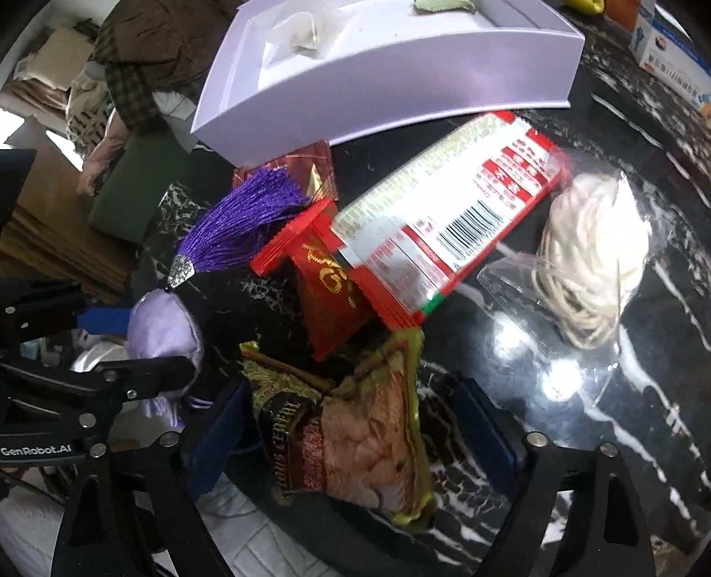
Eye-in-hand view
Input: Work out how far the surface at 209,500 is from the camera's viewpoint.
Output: Depth: 13cm.
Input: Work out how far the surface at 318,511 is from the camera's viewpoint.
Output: Depth: 12cm.
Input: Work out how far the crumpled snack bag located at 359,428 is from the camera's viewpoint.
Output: Depth: 8cm.
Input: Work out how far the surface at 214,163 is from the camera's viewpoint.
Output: Depth: 19cm.
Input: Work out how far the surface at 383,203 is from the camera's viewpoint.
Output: Depth: 12cm.
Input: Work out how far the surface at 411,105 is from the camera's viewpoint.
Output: Depth: 13cm.
